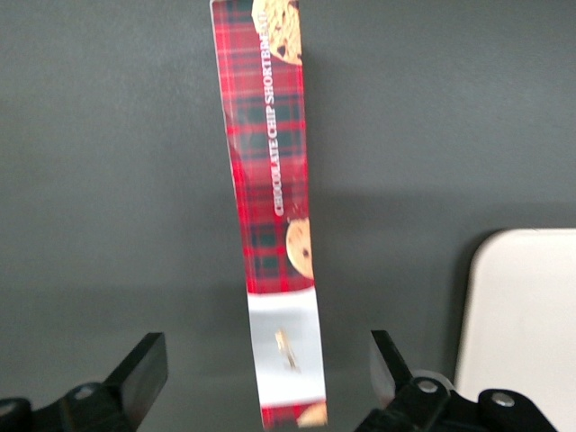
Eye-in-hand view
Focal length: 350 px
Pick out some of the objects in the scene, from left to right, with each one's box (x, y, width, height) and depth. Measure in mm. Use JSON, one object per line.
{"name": "red plaid cookie box", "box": [212, 0, 114, 428], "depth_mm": 161}
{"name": "white plastic tray", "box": [455, 230, 121, 202], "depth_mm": 307}

